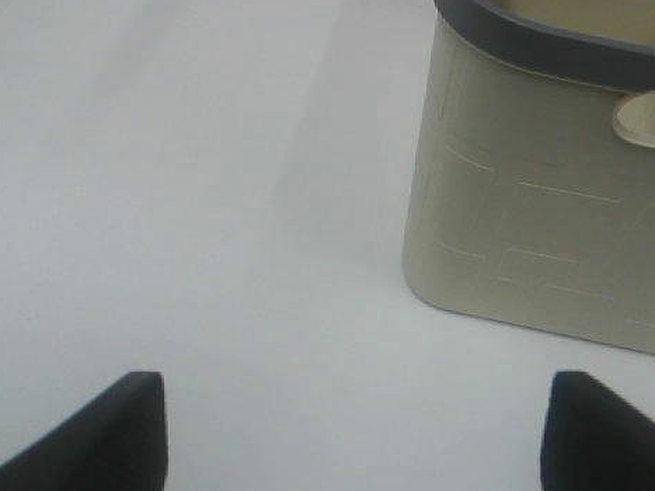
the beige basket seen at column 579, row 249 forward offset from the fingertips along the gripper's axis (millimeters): 225
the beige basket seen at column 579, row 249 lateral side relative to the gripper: right
